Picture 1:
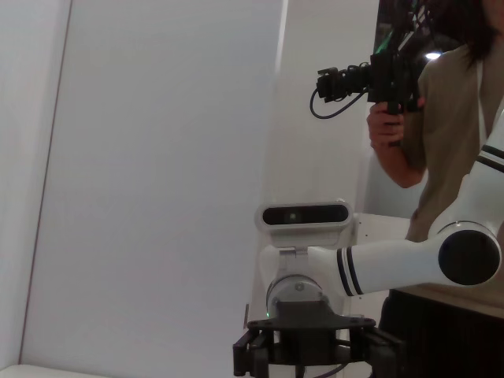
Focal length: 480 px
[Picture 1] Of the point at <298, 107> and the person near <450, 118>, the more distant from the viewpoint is the point at <298, 107>.
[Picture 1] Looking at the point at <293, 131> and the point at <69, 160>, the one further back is the point at <293, 131>.
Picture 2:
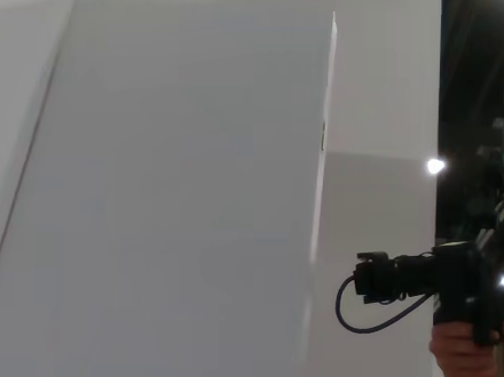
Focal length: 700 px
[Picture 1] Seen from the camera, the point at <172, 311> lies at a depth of 84 centimetres.
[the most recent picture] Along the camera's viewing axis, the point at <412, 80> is 209 centimetres out.
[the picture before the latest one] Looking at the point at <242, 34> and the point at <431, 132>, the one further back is the point at <431, 132>.
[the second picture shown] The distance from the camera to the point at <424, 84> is 208 centimetres.
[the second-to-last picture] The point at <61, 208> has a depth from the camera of 87 centimetres.
